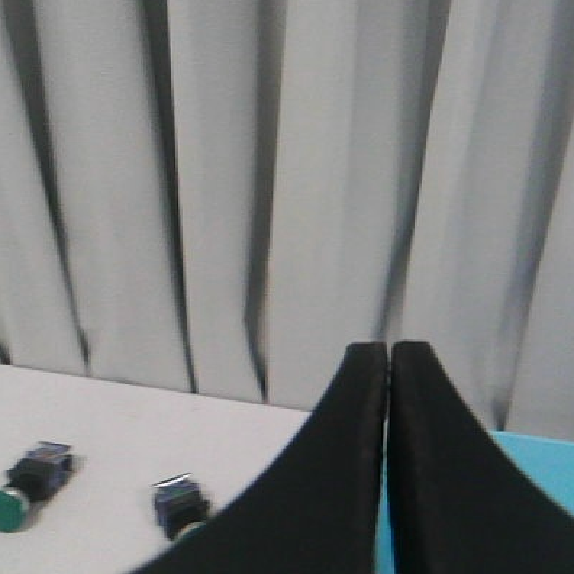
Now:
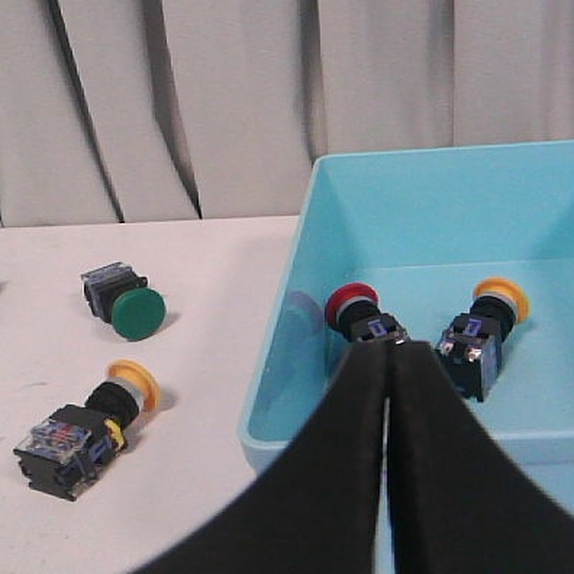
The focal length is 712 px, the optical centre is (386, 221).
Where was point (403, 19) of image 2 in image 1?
[485, 282]
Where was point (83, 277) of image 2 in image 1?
[154, 487]
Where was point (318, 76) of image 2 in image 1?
[397, 309]
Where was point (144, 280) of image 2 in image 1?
[206, 505]
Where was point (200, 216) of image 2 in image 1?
[266, 402]
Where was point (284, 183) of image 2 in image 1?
hidden
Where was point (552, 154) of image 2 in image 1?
out of view
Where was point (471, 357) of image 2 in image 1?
out of view
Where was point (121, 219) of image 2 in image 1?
[194, 390]
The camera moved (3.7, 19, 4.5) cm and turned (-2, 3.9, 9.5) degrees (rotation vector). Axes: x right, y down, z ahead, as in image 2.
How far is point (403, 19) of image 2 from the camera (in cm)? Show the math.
Match in image 1: (485, 282)
Lens distortion: small
Without the rotation = (485, 282) rotated by (2, -3.9, -9.5) degrees = (443, 244)
Disparity in y = 244 - 19 = 225 px
Pixels from centre = 244 - 221 = 23 px
Depth = (focal length * move down - pixels from centre * move ahead) / disparity = (712 * 19 - 23 * 4.5) / 225 = (13528 - 103.5) / 225 = 13424.5 / 225 = 59.7 cm
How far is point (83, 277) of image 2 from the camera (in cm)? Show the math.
Match in image 1: (154, 487)
Lens distortion: small
Without the rotation = (154, 487) rotated by (2, -3.9, -9.5) degrees = (149, 504)
Disparity in y = 504 - 277 = 227 px
Pixels from centre = 504 - 221 = 283 px
Depth = (focal length * move down - pixels from centre * move ahead) / disparity = (712 * 19 - 283 * 4.5) / 227 = (13528 - 1273.5) / 227 = 12254.5 / 227 = 54.0 cm
